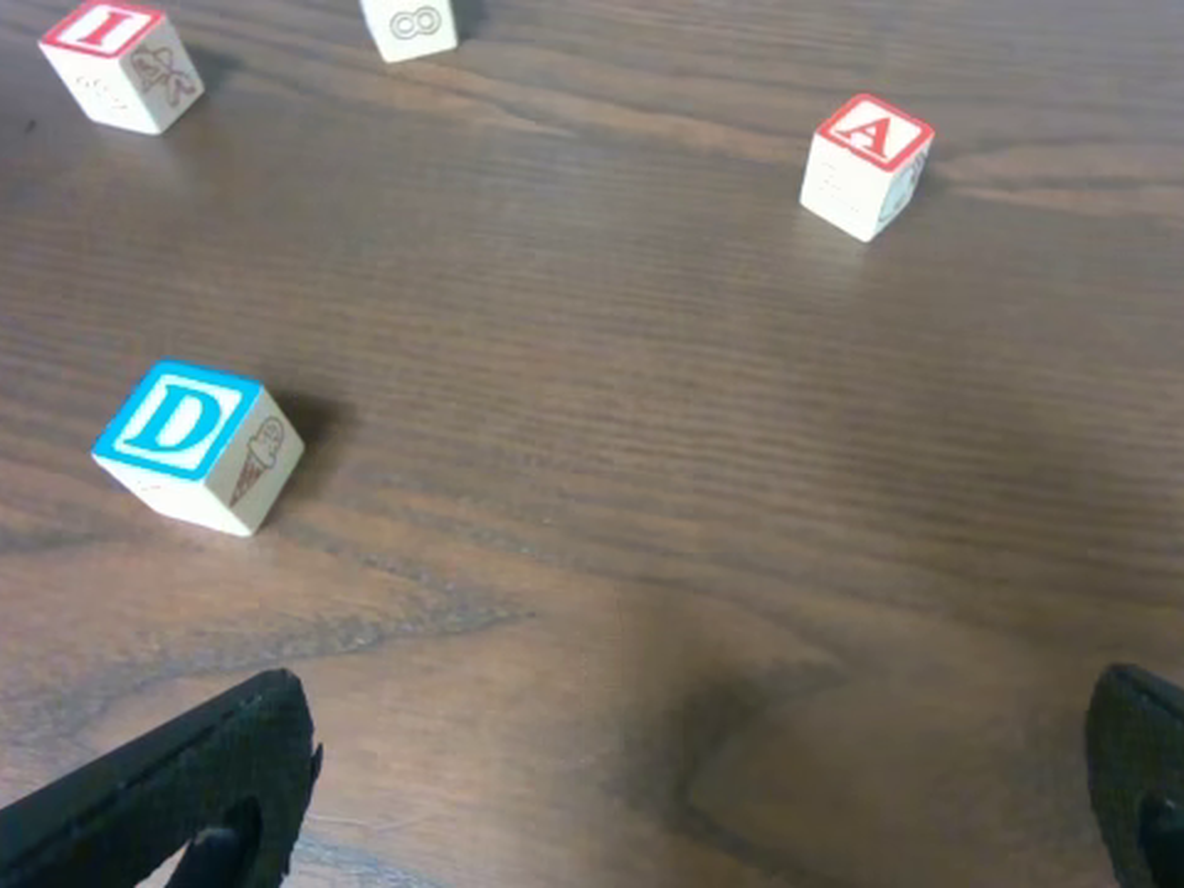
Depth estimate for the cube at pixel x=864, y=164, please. ~0.254 m
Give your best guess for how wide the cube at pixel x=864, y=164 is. ~0.039 m
